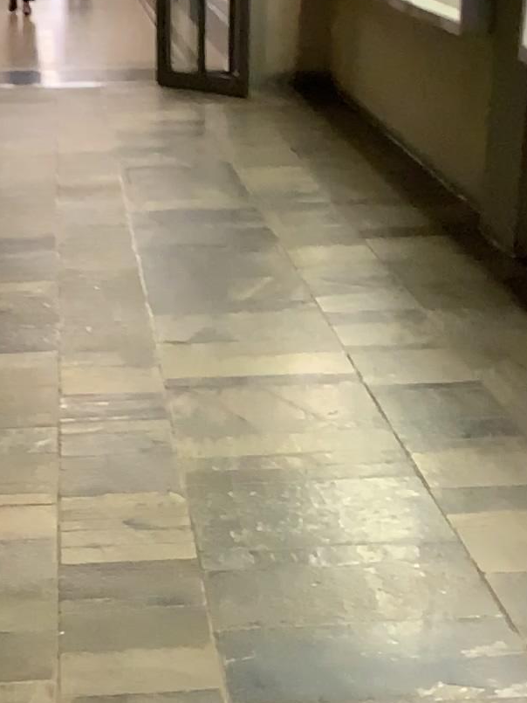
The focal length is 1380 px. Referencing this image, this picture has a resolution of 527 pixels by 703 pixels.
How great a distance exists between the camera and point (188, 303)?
4.62 meters

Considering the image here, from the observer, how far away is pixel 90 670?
99.8 inches

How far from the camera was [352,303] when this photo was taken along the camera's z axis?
4.67 m

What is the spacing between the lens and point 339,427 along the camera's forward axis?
144 inches

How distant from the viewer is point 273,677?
254cm

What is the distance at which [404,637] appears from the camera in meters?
2.69

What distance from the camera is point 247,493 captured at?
3.27m
